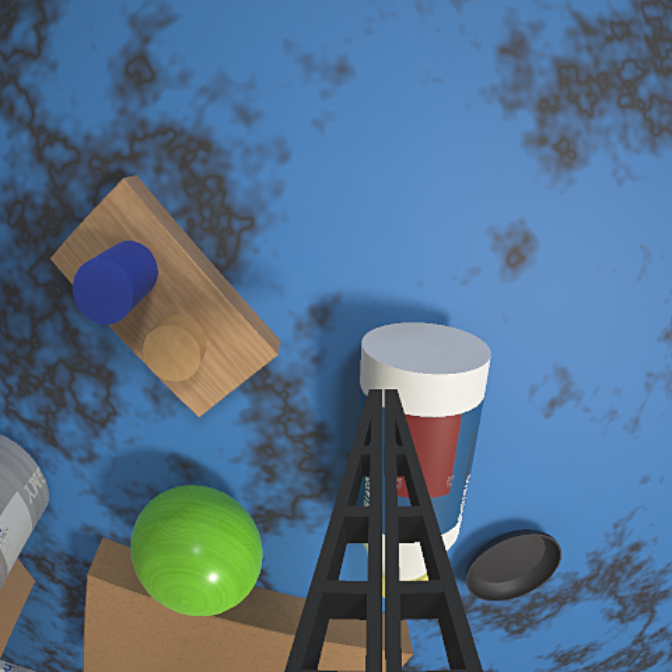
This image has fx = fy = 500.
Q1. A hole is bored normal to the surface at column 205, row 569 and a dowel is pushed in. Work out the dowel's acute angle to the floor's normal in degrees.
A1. Roughly 37°

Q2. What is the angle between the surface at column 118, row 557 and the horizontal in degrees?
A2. Roughly 90°

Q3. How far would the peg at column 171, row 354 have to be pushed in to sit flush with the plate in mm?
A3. Roughly 10 mm

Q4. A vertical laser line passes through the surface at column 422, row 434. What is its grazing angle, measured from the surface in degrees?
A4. Roughly 80°

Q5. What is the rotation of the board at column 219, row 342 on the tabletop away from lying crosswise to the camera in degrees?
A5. Roughly 51°

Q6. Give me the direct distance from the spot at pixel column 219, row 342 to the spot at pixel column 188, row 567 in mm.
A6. Roughly 84 mm

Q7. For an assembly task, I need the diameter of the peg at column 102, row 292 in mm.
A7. Roughly 21 mm

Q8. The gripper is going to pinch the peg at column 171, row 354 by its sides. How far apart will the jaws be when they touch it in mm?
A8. Roughly 21 mm

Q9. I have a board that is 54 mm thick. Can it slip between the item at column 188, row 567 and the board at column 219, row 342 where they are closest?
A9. No

